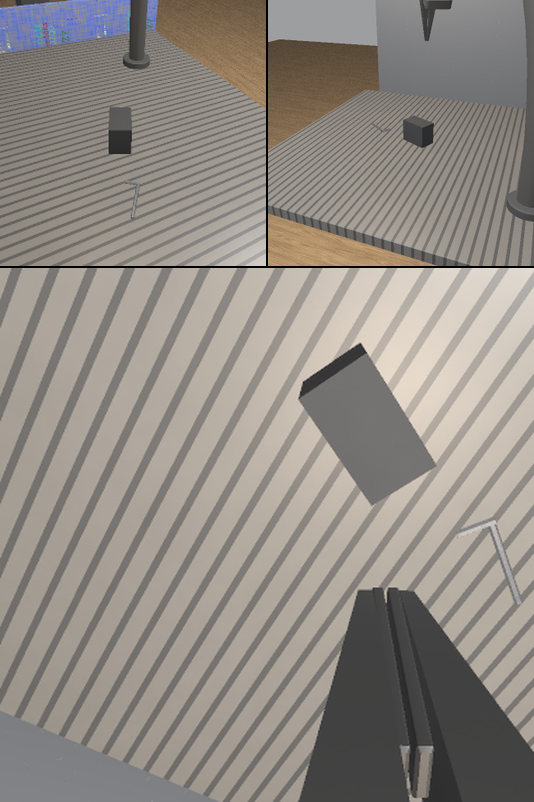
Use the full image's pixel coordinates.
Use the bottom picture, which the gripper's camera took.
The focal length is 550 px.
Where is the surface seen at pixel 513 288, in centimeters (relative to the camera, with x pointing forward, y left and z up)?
(34.5, -16.5, 16.5)

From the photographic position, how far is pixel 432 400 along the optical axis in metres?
0.381

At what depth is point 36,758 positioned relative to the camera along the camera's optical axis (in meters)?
0.703

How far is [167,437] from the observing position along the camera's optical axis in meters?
0.415

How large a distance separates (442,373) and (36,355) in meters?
0.285

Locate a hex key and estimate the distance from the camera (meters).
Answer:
(499, 551), 0.418 meters

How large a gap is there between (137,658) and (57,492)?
6.25 inches

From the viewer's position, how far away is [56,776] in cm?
69.6

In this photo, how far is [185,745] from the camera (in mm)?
539

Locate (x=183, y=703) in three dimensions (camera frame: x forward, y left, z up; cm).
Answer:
(51.8, 7.3, -15.1)

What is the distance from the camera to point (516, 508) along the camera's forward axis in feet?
1.339

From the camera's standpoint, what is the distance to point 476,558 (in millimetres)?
430

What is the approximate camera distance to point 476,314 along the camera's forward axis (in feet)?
1.163

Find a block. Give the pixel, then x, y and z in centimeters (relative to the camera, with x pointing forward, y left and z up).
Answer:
(364,425), at (32.8, -6.0, 6.7)
